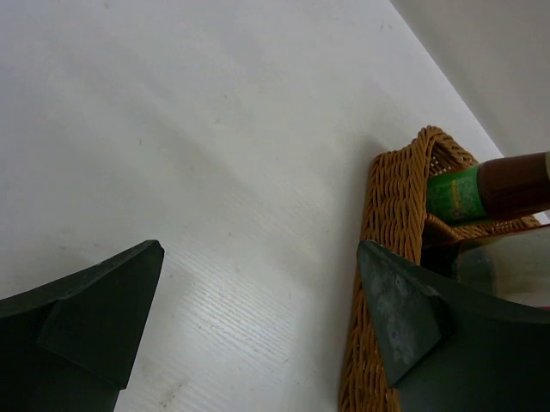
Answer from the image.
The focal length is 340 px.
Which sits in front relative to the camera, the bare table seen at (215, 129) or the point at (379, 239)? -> The bare table seen at (215, 129) is closest.
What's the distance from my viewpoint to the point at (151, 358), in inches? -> Its depth is about 7.5in.
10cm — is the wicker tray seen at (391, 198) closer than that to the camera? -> Nope.
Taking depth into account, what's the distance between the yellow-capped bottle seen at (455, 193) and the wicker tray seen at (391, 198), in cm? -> Estimated: 5.3cm.
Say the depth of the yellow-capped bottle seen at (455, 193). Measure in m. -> Roughly 0.285m from the viewpoint.
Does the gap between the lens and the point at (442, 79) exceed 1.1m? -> Nope.
